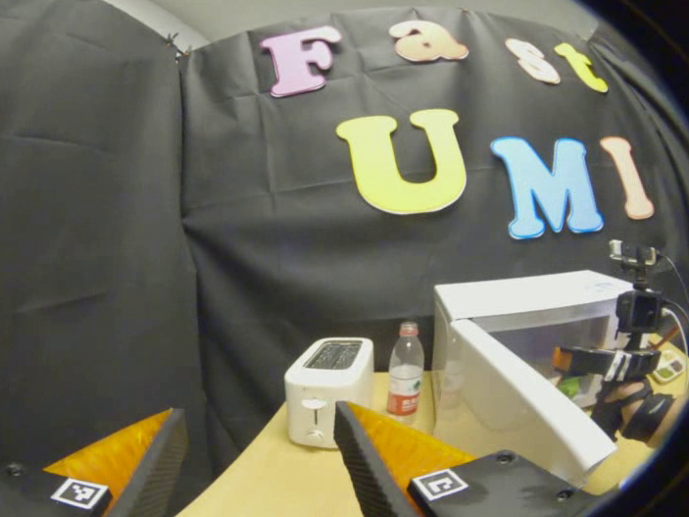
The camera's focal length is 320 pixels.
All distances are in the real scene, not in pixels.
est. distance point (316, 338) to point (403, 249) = 14.8 inches
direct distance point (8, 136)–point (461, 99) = 47.0 inches
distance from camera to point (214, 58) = 37.1 inches
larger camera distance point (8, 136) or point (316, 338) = point (316, 338)
